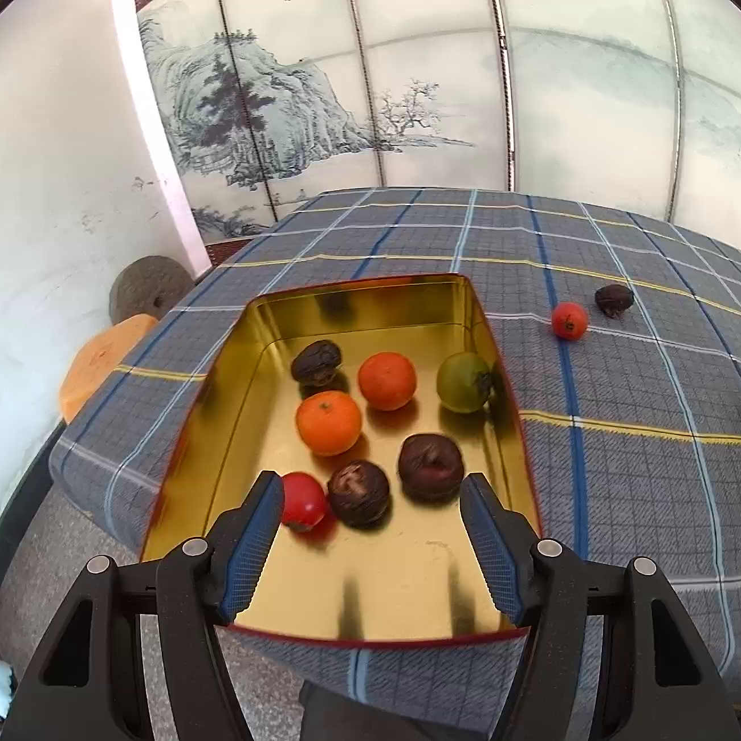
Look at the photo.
Operator: In relation to the dark brown fruit at (430, 464), is the red fruit at (304, 495) right or left in the image?
Robot: left
Operator: Fingers open to 0.02 metres. Is the dark brown fruit at (430, 464) too wide for them?
Robot: yes
